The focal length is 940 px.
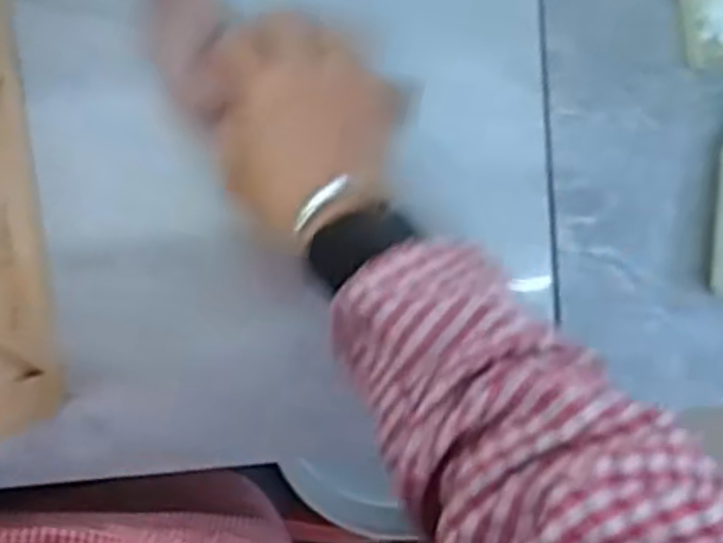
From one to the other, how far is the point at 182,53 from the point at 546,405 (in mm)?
290

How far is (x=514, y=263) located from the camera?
22.76 inches

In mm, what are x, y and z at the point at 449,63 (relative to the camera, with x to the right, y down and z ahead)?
(55, -129, 583)

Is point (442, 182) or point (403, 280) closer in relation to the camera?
point (403, 280)

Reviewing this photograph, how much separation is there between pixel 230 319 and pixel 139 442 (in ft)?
0.30

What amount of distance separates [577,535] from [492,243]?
0.30 metres

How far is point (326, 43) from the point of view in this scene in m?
0.50

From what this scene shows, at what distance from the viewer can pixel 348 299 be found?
0.40 meters

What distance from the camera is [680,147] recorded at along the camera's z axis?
1.861 feet

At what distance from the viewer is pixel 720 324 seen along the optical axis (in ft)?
1.93

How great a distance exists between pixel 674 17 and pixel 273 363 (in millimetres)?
327

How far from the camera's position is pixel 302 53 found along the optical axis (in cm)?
49.4

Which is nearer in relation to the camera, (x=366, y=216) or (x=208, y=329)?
(x=366, y=216)

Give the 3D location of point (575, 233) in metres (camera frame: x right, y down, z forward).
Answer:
(0.131, -0.023, 0.568)

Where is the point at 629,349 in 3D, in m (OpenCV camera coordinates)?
(0.166, 0.049, 0.573)

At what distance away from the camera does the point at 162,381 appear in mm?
590

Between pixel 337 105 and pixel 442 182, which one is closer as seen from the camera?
pixel 337 105

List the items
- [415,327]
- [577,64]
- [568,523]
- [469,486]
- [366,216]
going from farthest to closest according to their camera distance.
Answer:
[577,64], [366,216], [415,327], [469,486], [568,523]

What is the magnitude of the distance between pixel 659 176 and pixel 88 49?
13.72 inches

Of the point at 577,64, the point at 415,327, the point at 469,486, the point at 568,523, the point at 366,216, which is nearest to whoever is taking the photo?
the point at 568,523

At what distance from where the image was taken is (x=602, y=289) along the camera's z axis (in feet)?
1.87

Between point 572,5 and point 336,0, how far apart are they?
14.4 cm

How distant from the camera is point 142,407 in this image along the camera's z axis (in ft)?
1.92
